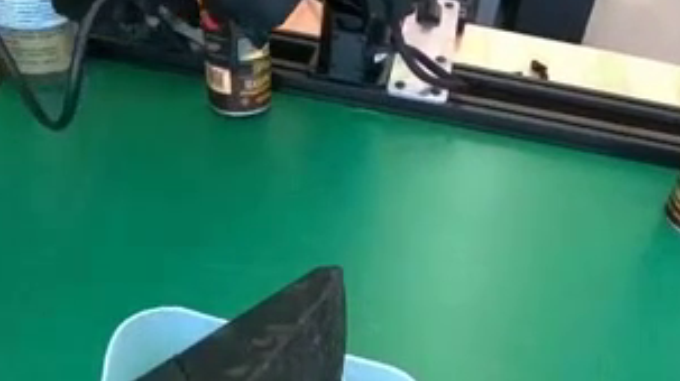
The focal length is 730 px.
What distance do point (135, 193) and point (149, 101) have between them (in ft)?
0.353

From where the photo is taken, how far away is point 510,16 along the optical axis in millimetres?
2310

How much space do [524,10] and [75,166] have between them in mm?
1942

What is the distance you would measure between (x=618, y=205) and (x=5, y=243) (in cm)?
41.7

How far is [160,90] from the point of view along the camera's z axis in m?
0.605

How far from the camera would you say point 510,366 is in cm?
41.9

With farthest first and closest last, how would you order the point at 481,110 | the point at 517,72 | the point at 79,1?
the point at 517,72 > the point at 481,110 > the point at 79,1

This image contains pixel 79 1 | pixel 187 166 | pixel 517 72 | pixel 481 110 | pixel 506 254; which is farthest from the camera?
pixel 517 72

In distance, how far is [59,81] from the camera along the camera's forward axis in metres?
0.585

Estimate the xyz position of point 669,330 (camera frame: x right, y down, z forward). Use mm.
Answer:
(212, 91, 446)

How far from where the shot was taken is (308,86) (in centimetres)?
61.2

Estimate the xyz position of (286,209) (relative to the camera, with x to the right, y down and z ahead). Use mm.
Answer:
(-34, 13, 511)

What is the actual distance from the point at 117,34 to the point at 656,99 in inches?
19.11

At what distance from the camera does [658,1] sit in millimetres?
2829

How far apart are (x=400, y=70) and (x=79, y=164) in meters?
0.254

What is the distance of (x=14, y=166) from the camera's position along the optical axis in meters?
0.524

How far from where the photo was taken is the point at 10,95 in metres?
0.585

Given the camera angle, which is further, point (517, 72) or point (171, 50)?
point (517, 72)

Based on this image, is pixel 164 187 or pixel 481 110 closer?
pixel 164 187

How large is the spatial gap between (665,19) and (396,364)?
2.713 metres

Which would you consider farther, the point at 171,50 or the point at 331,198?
the point at 171,50

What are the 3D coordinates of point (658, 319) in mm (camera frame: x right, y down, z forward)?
(207, 84, 452)

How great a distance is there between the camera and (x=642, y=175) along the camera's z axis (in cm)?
57.1
